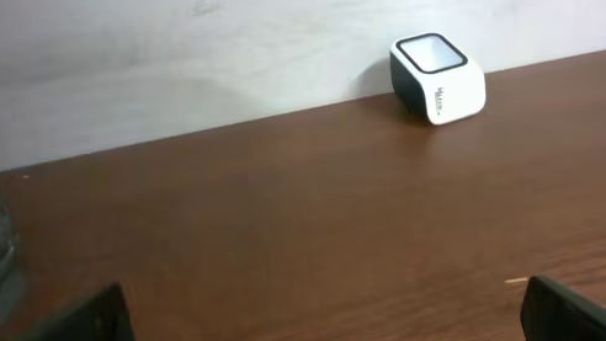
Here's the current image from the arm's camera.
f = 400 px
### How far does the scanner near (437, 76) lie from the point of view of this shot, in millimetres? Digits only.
504

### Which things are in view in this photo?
A small white and black device, a brown wooden table, a pale wall, dark gripper fingers at the lower edges and a partly visible grey object at the left edge are in view.

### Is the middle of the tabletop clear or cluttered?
It is clear.

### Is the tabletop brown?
Yes, the tabletop is brown.

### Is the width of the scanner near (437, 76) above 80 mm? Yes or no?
Yes

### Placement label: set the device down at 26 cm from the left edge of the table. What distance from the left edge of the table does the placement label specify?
26 cm

